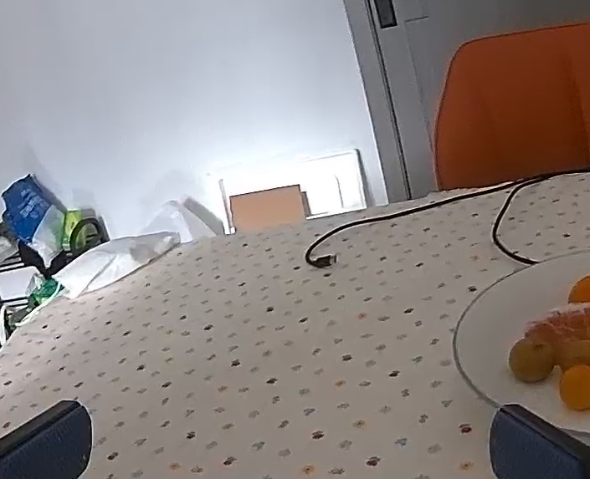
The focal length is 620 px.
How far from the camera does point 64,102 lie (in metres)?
2.058

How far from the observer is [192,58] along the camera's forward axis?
1948 mm

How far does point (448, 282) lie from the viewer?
52.3cm

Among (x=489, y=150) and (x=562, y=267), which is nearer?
(x=562, y=267)

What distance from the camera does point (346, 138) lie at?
1.972 m

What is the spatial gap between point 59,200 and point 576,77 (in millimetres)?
1860

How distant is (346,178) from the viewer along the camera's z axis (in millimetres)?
1997

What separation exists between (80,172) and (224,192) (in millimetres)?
544

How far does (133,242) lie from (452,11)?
4.579 ft

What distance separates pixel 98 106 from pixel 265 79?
0.594 metres

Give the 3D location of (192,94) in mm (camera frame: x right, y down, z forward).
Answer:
(-332, -474, 1992)

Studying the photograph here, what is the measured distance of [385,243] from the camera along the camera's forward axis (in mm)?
646

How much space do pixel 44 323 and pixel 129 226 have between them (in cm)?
157.7

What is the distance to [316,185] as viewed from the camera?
2.021 m

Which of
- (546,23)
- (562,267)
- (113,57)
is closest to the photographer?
(562,267)

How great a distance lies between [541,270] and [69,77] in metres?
1.957

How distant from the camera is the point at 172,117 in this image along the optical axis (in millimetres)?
2030

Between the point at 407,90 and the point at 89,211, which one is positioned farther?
the point at 89,211

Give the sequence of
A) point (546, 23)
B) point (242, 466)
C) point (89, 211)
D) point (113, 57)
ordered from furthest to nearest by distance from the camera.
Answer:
point (89, 211) → point (113, 57) → point (546, 23) → point (242, 466)

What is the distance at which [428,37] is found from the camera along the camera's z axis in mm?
1807

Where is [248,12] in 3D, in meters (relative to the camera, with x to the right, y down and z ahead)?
(-0.145, -0.713, 1.869)

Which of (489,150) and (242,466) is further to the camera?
(489,150)

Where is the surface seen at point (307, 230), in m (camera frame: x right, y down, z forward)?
(0.015, -0.011, 0.746)
